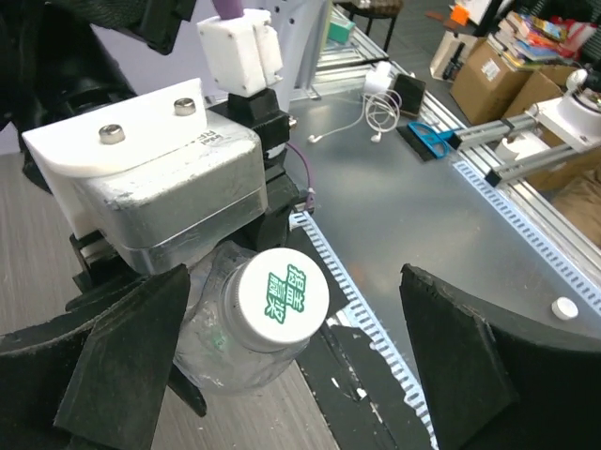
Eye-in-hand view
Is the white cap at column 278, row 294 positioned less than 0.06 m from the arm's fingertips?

yes

